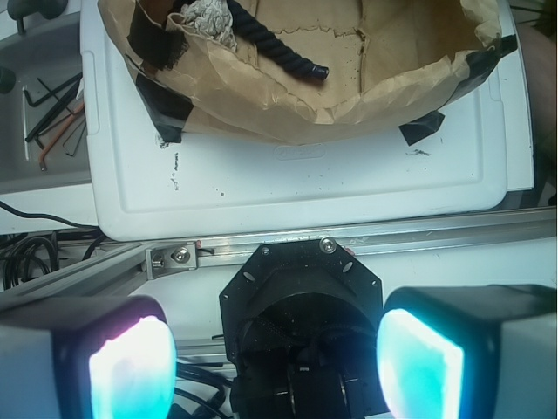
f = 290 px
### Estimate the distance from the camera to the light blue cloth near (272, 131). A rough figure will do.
not in frame

### camera distance: the bag near (288, 114) less than the spot at pixel (221, 165)? (yes/no)
yes

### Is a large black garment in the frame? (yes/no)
no

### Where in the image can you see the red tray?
can't see any red tray

